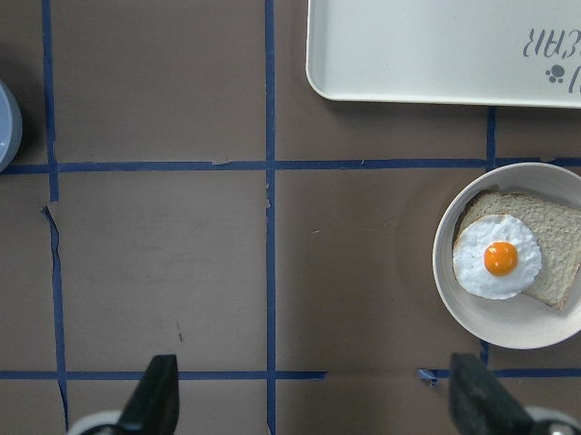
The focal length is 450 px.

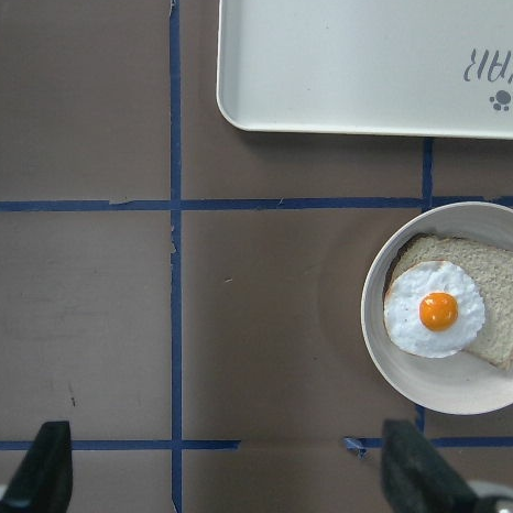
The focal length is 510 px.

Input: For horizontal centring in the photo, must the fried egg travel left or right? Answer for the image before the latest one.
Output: Left.
